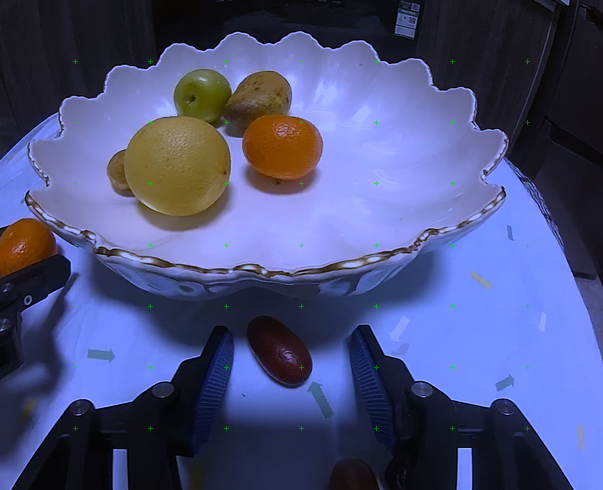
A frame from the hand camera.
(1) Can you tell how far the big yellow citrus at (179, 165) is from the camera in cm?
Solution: 12.6 centimetres.
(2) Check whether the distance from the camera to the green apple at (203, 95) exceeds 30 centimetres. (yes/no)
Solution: No.
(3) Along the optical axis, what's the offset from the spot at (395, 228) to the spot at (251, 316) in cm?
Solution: -2.1 centimetres.
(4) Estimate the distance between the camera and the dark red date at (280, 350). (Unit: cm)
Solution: 10.8 centimetres.
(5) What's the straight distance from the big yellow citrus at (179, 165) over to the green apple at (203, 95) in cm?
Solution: 11.3 centimetres.
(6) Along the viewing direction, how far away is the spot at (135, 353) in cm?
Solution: 11.4 centimetres.
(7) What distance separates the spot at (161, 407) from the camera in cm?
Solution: 6.6 centimetres.
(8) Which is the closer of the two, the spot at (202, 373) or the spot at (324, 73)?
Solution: The spot at (202, 373).
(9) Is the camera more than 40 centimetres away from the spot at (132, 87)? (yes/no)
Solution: No.
